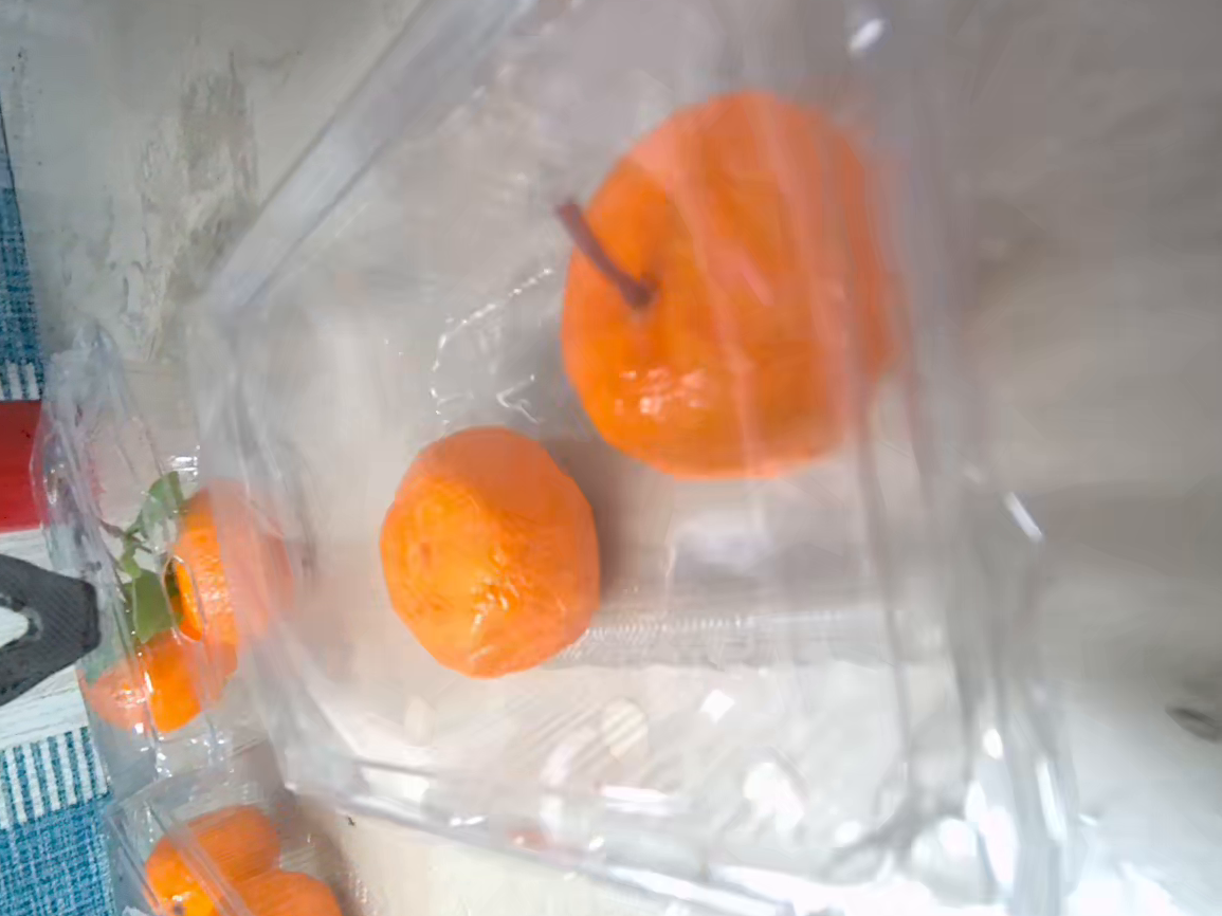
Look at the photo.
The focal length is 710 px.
> What's the minimum gripper opening that fits around the orange at column 492, row 565? (in inches)
around 2.2 inches
> What's the camera's distance to the orange at column 492, row 565? (in inches)
around 6.4 inches
> camera to the thin brown stem at column 626, row 284 distance pls
(in inches)
around 5.2 inches
